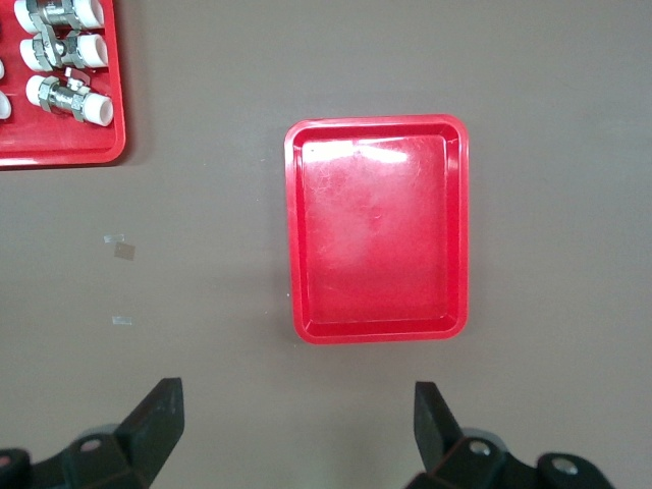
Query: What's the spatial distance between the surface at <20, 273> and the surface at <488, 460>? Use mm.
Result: 736 millimeters
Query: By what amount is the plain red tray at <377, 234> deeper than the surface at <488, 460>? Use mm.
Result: 509 millimeters
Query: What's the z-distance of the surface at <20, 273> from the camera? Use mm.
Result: 615 millimeters
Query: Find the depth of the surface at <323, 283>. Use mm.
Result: 618 millimeters
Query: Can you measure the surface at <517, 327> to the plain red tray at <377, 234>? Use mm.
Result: 272 millimeters
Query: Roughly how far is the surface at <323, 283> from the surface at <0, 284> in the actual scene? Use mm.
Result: 510 millimeters
